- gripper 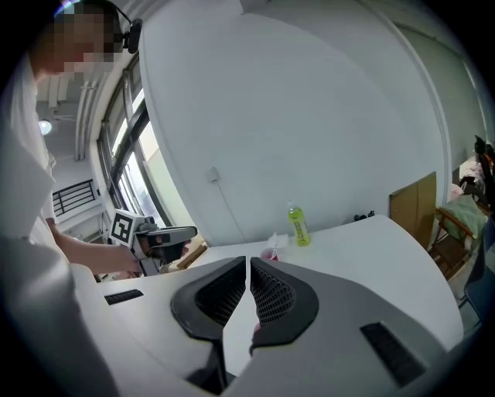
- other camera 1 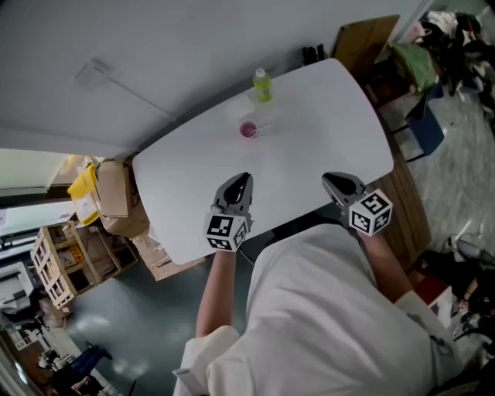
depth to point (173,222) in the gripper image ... 147.8 centimetres
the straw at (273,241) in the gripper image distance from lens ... 52.4 centimetres
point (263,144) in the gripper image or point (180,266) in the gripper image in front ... point (263,144) in the gripper image
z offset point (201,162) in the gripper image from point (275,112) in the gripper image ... 20.9 centimetres
